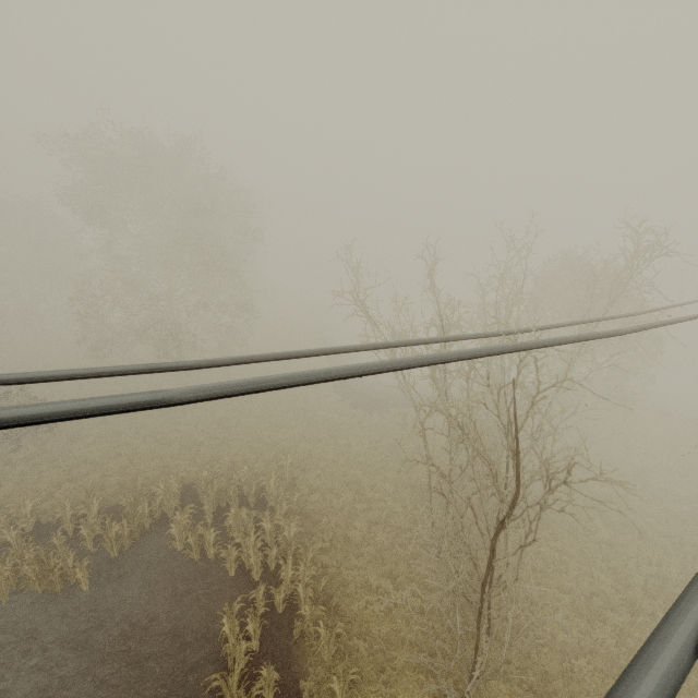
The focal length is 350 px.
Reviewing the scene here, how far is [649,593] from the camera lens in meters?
12.6

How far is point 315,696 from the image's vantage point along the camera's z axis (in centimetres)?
933

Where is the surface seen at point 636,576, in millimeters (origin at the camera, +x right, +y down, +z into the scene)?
(10666, 8440, 12953)

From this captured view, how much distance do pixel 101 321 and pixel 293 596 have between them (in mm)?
22985

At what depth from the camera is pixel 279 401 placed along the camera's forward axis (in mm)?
25422

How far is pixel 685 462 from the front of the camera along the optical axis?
20000 millimetres

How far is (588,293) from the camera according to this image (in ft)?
40.7

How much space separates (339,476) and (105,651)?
10126 millimetres

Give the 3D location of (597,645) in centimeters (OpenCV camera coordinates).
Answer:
(766, 915, 1078)

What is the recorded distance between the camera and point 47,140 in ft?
73.8

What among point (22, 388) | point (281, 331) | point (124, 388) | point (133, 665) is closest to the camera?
point (133, 665)

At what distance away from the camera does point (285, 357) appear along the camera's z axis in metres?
2.95

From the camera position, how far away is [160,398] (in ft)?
4.23

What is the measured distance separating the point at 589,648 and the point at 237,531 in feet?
40.9

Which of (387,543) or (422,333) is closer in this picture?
(387,543)

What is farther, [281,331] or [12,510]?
[281,331]

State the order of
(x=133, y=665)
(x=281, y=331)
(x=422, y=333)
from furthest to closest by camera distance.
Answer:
(x=422, y=333) > (x=281, y=331) > (x=133, y=665)

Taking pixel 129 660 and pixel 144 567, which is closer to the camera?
pixel 129 660

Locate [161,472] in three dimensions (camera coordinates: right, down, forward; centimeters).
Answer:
(-944, 625, 1761)

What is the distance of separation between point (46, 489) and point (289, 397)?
13.9 meters

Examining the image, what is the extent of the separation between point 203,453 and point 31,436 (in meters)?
10.3

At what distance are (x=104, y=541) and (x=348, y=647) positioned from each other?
10453 millimetres
